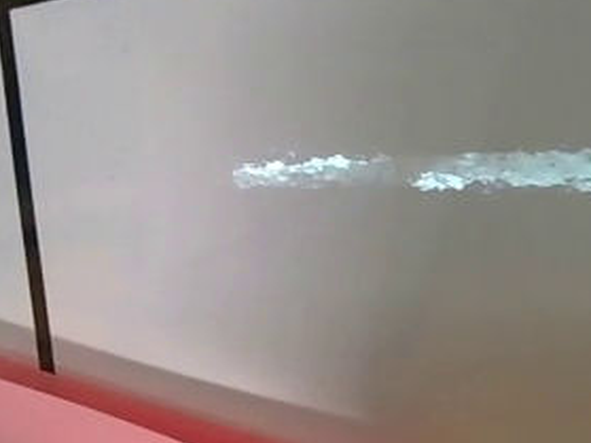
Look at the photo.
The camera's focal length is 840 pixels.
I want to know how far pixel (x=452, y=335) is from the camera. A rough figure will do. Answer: 10 cm.
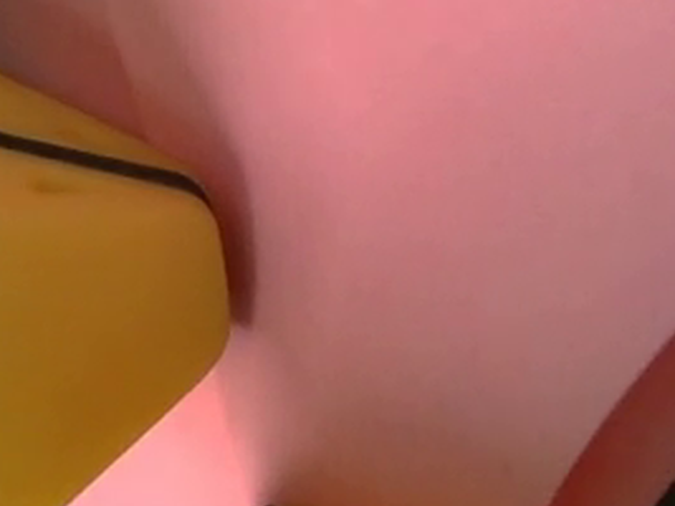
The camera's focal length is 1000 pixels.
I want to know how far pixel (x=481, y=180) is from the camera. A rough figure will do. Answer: 7 cm.
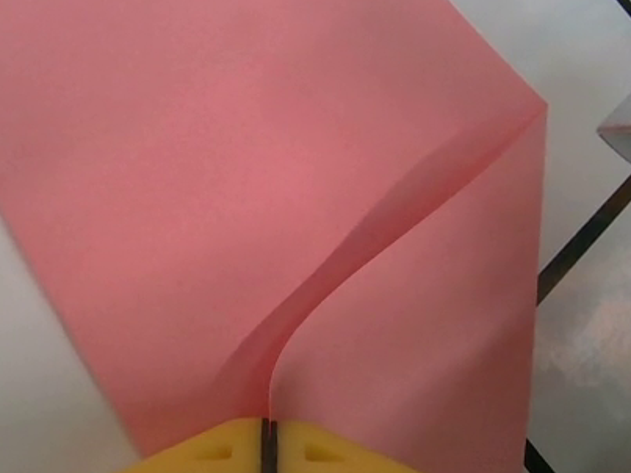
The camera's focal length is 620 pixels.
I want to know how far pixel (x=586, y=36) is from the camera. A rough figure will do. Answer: 15 cm.
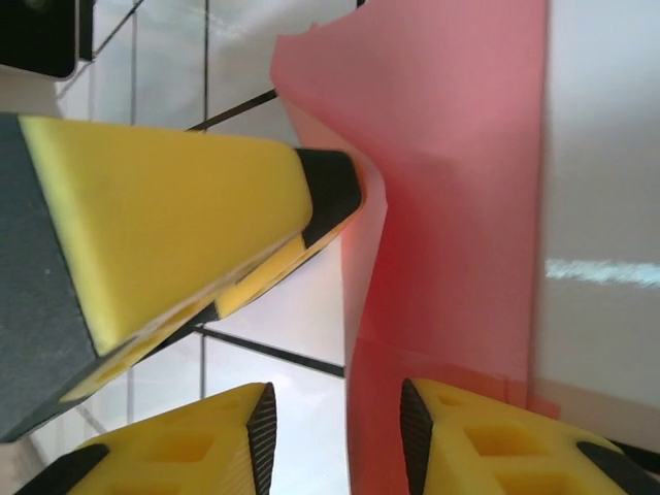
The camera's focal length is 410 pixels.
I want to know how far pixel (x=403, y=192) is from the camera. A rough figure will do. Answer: 11 cm.
